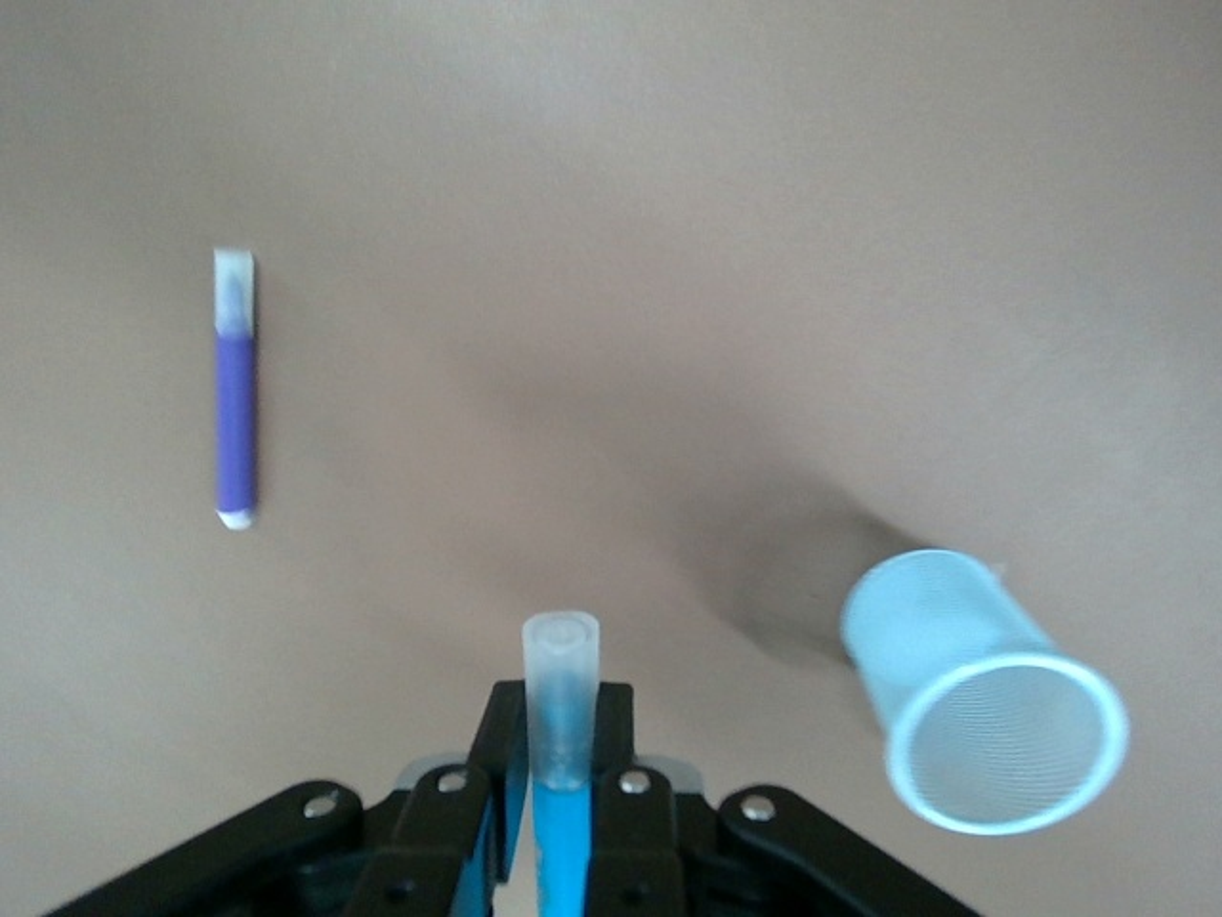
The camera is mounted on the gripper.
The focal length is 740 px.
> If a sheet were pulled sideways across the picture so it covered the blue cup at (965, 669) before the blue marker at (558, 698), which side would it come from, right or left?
Right.
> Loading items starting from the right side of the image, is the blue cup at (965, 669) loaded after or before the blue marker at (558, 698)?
Before.
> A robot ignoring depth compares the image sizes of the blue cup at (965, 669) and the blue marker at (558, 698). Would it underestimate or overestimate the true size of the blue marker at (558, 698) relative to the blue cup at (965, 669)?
Overestimate.
